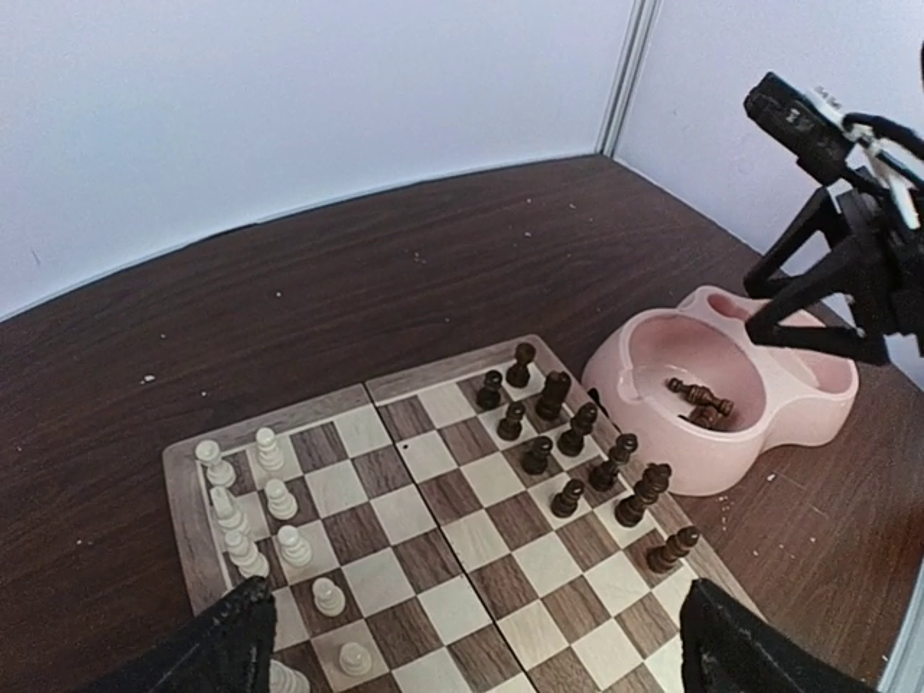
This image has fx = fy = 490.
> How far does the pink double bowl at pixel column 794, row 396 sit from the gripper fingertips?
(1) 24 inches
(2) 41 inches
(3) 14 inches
3
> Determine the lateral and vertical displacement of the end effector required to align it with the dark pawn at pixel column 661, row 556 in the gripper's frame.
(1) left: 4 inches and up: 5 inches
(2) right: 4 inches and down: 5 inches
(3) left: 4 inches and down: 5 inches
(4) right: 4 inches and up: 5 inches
2
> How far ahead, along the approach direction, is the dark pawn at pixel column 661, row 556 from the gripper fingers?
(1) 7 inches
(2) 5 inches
2
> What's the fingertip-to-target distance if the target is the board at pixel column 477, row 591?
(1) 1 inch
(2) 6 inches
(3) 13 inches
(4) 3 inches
2
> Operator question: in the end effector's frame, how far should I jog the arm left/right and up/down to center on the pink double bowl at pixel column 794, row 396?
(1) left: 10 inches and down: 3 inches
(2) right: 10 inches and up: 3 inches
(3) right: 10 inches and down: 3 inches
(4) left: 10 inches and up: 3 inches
3
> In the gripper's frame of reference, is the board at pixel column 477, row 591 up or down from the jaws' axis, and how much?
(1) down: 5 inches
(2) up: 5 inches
1
